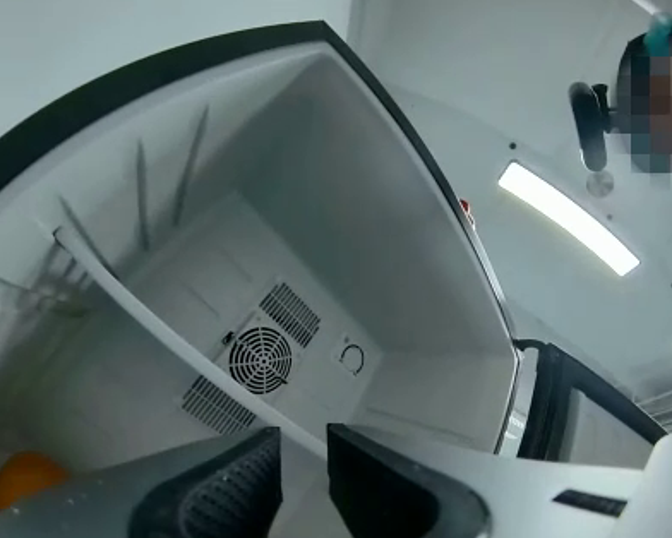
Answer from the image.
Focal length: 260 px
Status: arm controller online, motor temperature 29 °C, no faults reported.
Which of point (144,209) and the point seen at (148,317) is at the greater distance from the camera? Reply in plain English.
point (144,209)
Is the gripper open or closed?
The gripper is slightly open, with a narrow gap between its fingers.
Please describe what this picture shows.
The picture shows a wrist-camera view of two dark gripper fingers in front of an open, pale, box-like compartment with vents and a round fan grille on its inner wall, with a bright ceiling light beyond it.
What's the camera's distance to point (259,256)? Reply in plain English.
Looks like 30.6 centimetres.
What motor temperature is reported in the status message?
29 °C
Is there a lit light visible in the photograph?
Yes, there is.
